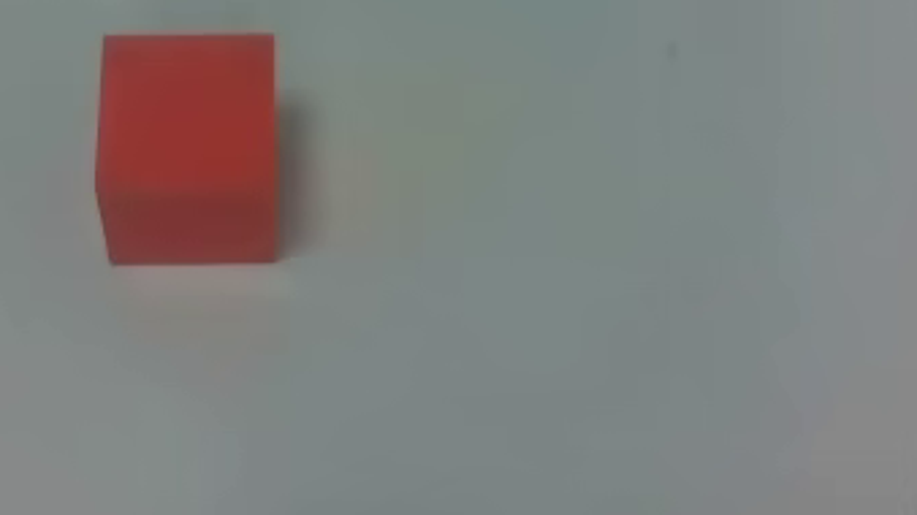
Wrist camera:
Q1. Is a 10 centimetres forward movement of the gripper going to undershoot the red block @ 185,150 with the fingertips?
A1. yes

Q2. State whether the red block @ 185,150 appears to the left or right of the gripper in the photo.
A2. left

